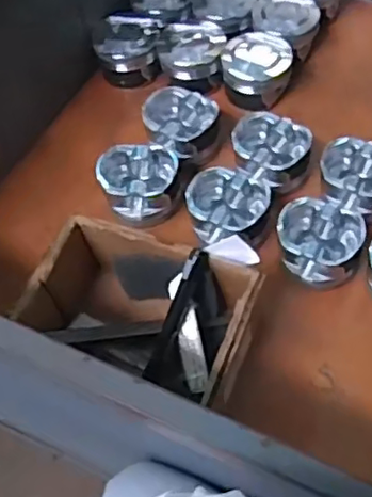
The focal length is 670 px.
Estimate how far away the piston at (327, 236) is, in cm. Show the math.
Edge pixels: (276, 235), (367, 235)
True size ≈ 9.3 cm
Size in pixels = 367 − 276 = 91 px
Depth = focal length × true size / size in pixels = 670 × 9.3 / 91 = 68.5 cm
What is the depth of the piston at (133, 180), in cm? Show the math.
Edge pixels: (97, 183), (181, 183)
True size ≈ 9.2 cm
Size in pixels = 181 − 97 = 84 px
Depth = focal length × true size / size in pixels = 670 × 9.2 / 84 = 73.4 cm
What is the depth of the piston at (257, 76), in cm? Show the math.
Edge pixels: (257, 31), (257, 110)
True size ≈ 9.6 cm
Size in pixels = 110 − 31 = 79 px
Depth = focal length × true size / size in pixels = 670 × 9.6 / 79 = 81.4 cm
